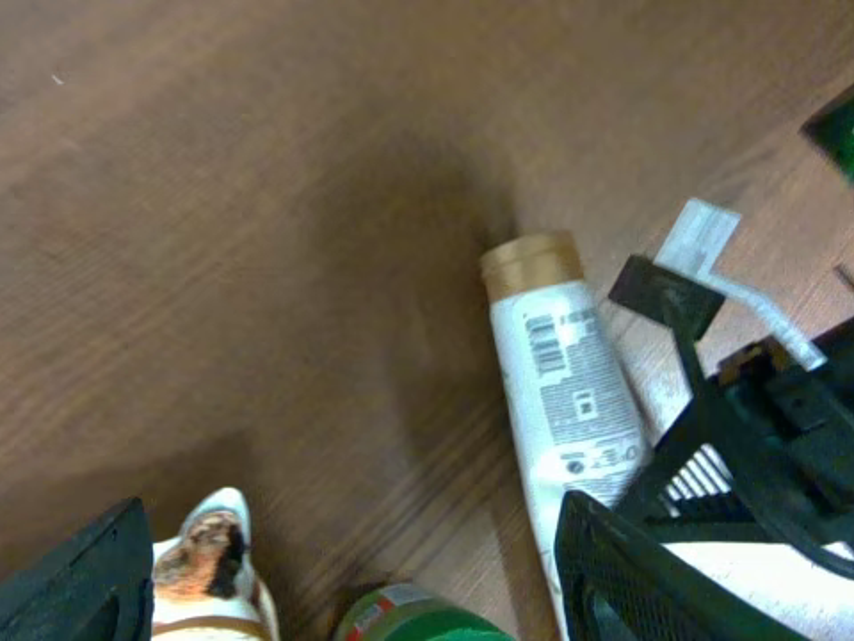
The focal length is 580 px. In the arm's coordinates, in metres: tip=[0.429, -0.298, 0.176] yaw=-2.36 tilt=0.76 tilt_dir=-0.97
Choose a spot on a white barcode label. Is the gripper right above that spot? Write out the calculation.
White barcode label: pixel (547, 353)
Going straight down, the gripper lands at: (288, 504)
Error right in the image ~ 0.113 m
Error up in the image ~ 0.067 m
Image right, in the arm's axes = (cos(yaw), sin(yaw)) = (cos(-2.36), sin(-2.36)) = (-0.710, -0.704)
Image up, in the arm's axes = (-sin(yaw), cos(yaw)) = (0.704, -0.710)
Move = error right * image right + error up * image up = 0.113 * (-0.710, -0.704) + 0.067 * (0.704, -0.710) = (-0.033, -0.127) m
New position = tip + move = (0.429, -0.298) + (-0.033, -0.127) = (0.396, -0.425) m
Length of the move = sqrt((-0.033)**2 + (-0.127)**2) = 0.131 m
Lined up (within 0.02 m)? 0.131 >= 0.02, so no
